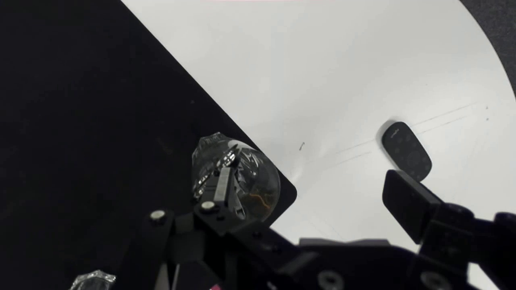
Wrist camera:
distance camera to the black mat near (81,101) (millimetres): 318
the dark remote grip opening (millimetres): 58
the dark remote distance to camera (millimetres): 470
